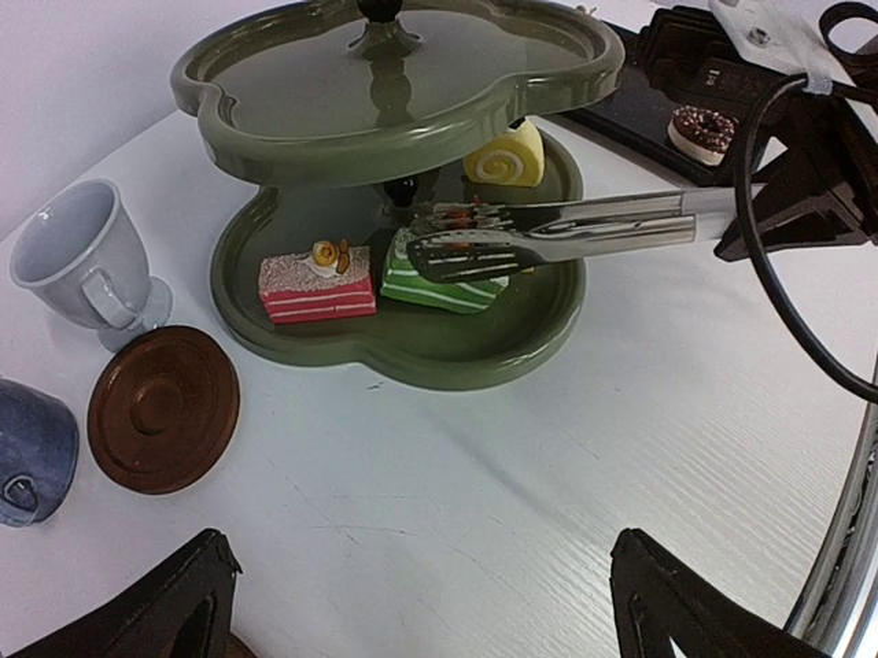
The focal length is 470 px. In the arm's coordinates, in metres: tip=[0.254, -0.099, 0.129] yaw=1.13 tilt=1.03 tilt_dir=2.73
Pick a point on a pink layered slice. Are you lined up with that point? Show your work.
Pink layered slice: at (297, 295)
Spot straight below the gripper: (440, 580)
Error right in the picture ~ -0.078 m
Error up in the picture ~ 0.146 m
Picture right, in the arm's axes = (cos(yaw), sin(yaw)) = (cos(1.13), sin(1.13)) = (0.427, 0.904)
Picture up, in the arm's axes = (-sin(yaw), cos(yaw)) = (-0.904, 0.427)
Move = error right * picture right + error up * picture up = -0.078 * (0.427, 0.904) + 0.146 * (-0.904, 0.427) = (-0.165, -0.008) m
Goal = tip + move = (0.254, -0.099) + (-0.165, -0.008) = (0.089, -0.107) m
Length of the move = sqrt((-0.165)**2 + (-0.008)**2) = 0.165 m
Lined up (within 0.02 m)? 0.165 >= 0.02, so no
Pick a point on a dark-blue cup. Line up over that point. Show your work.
Dark-blue cup: at (37, 428)
Spot straight below the gripper: (440, 580)
Error right in the picture ~ -0.241 m
Error up in the picture ~ 0.054 m
Picture right, in the arm's axes = (cos(yaw), sin(yaw)) = (cos(1.13), sin(1.13)) = (0.427, 0.904)
Picture up, in the arm's axes = (-sin(yaw), cos(yaw)) = (-0.904, 0.427)
Move = error right * picture right + error up * picture up = -0.241 * (0.427, 0.904) + 0.054 * (-0.904, 0.427) = (-0.152, -0.195) m
Goal = tip + move = (0.254, -0.099) + (-0.152, -0.195) = (0.102, -0.294) m
Length of the move = sqrt((-0.152)**2 + (-0.195)**2) = 0.247 m
Lined up before the move (within 0.02 m)? 0.247 >= 0.02, so no
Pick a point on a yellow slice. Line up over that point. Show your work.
Yellow slice: at (513, 158)
Spot straight below the gripper: (440, 580)
Error right in the picture ~ 0.057 m
Error up in the picture ~ 0.264 m
Picture right, in the arm's axes = (cos(yaw), sin(yaw)) = (cos(1.13), sin(1.13)) = (0.427, 0.904)
Picture up, in the arm's axes = (-sin(yaw), cos(yaw)) = (-0.904, 0.427)
Move = error right * picture right + error up * picture up = 0.057 * (0.427, 0.904) + 0.264 * (-0.904, 0.427) = (-0.214, 0.164) m
Goal = tip + move = (0.254, -0.099) + (-0.214, 0.164) = (0.040, 0.065) m
Length of the move = sqrt((-0.214)**2 + 0.164**2) = 0.270 m
Lined up before the move (within 0.02 m)? 0.270 >= 0.02, so no
